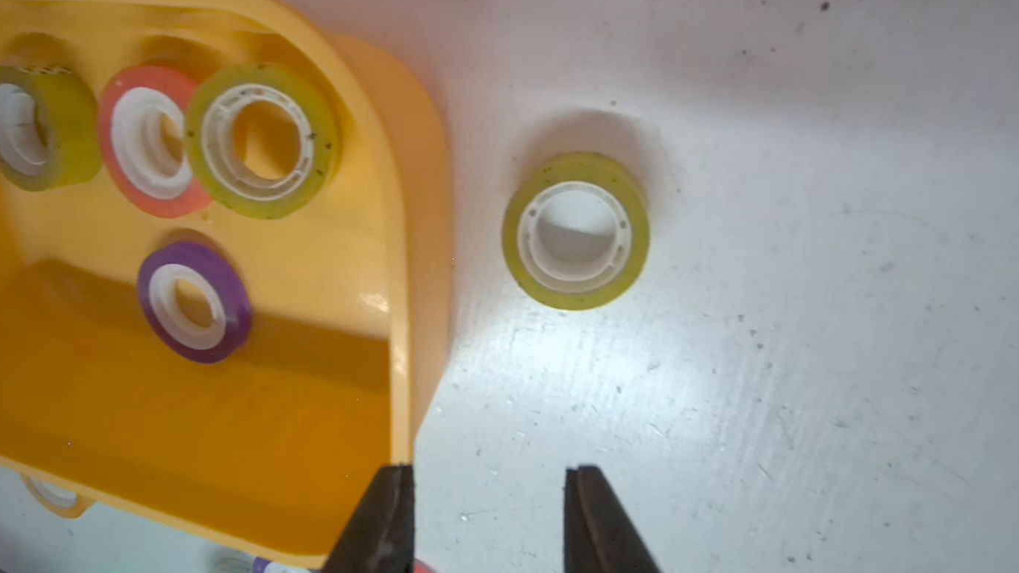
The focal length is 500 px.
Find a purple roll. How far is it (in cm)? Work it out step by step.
Location: (185, 262)
Endpoints: (158, 250), (231, 352)
Size in the image = √((231 - 158)² + (352 - 250)²) = 125 px
True size ≈ 5.2 cm
Distance from the camera = focal length × true size / size in the image = 500 × 5.2 / 125 = 20.8 cm
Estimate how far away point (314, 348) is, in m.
0.22
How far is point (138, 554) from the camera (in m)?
0.30
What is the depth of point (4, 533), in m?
0.34
